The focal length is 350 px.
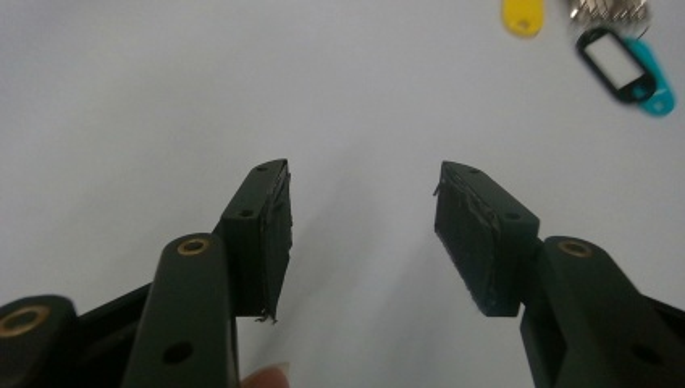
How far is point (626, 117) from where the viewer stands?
0.18 metres

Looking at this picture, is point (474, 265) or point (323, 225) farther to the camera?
point (323, 225)

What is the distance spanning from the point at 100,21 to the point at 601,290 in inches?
8.35

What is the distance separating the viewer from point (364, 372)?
0.13 metres

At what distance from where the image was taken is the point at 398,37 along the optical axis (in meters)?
0.18

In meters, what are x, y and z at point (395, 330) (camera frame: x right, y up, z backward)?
(0.020, -0.053, -0.136)

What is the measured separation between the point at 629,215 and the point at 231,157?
184mm

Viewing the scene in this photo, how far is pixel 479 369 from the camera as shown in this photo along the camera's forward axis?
0.444ft

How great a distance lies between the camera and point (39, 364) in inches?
1.93

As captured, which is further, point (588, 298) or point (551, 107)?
point (551, 107)

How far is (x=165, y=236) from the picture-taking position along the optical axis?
13.7 centimetres

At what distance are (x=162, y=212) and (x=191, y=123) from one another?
4.1 cm

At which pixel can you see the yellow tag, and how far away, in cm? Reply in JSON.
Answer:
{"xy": [522, 16], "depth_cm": 18.8}

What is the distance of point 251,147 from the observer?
0.499 ft

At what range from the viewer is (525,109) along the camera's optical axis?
6.87 inches

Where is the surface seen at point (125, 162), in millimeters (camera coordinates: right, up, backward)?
(-90, 13, -144)

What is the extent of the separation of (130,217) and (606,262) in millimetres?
153

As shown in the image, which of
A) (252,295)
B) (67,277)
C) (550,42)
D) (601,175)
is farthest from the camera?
(550,42)
